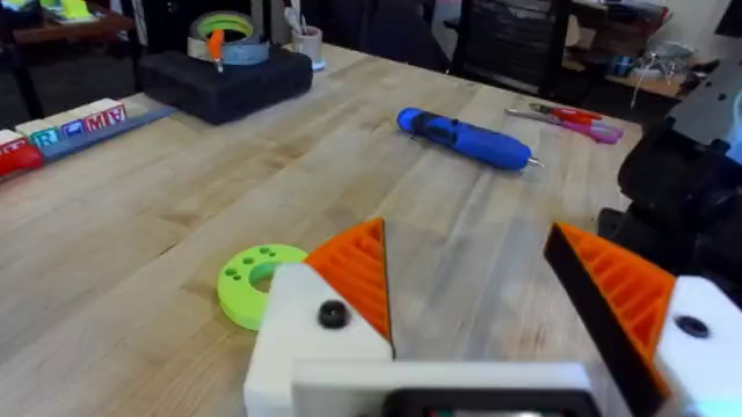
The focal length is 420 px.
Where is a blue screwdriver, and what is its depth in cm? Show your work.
Pixel: (465, 137)
Edge pixels: (397, 119), (541, 163)
Size in the image = √((541 − 397)² + (163 − 119)²) = 151 px
Actual size ≈ 22.7 cm
Depth = focal length × actual size / size in the image = 420 × 22.7 / 151 = 63.1 cm
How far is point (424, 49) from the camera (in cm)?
190.8
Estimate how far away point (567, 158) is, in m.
0.669
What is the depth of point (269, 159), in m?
0.558
